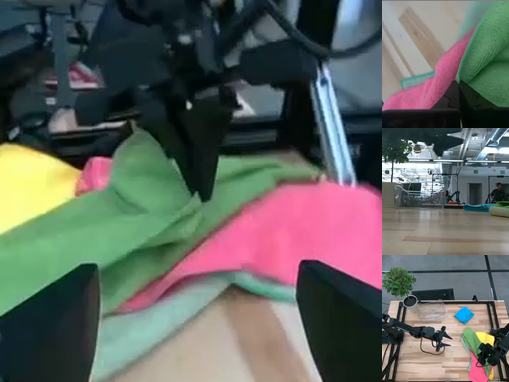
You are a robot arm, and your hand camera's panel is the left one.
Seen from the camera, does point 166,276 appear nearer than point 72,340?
No

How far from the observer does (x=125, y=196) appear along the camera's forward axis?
38.1cm

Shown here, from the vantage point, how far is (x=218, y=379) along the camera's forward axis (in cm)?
31.4

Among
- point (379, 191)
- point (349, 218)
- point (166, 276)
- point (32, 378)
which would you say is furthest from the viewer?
point (379, 191)

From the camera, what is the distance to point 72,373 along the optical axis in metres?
0.080

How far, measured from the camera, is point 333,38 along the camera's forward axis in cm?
52.6

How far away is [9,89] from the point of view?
0.460 m

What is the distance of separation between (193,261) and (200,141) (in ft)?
0.298

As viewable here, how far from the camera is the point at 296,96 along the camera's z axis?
567 millimetres

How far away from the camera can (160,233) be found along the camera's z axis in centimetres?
35.9

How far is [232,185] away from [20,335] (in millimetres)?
359

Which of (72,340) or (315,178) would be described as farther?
(315,178)

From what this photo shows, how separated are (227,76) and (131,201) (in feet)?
0.410

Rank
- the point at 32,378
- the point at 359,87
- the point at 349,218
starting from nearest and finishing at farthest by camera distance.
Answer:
the point at 32,378
the point at 349,218
the point at 359,87

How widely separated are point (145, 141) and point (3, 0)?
0.196 metres

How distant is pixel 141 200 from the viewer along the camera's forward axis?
0.379 m

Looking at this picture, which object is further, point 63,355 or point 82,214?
point 82,214

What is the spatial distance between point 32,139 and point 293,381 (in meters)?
0.363

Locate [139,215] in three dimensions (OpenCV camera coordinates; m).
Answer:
(-0.041, 0.020, 0.369)

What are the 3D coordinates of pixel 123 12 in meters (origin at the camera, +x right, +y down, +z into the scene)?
(-0.052, -0.135, 0.351)

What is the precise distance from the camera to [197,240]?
371mm

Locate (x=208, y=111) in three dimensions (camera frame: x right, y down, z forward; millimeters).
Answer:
(12, -58, 341)

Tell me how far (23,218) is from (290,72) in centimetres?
25.3
